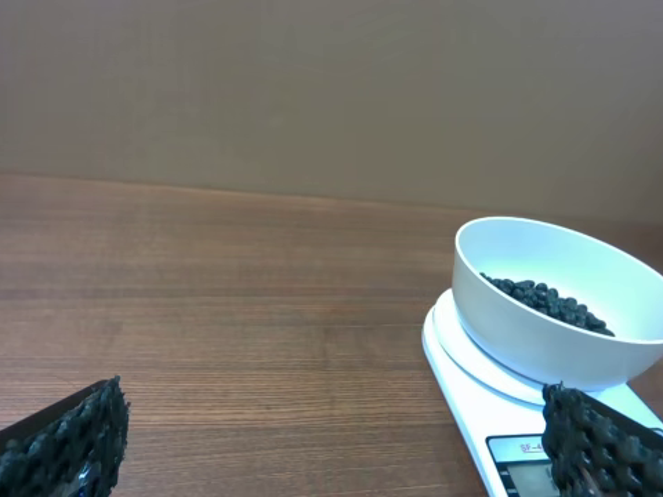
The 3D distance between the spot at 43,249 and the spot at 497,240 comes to 42.2 centimetres.
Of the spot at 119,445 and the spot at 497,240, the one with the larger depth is the spot at 497,240.
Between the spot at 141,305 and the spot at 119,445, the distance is 30.8 centimetres.
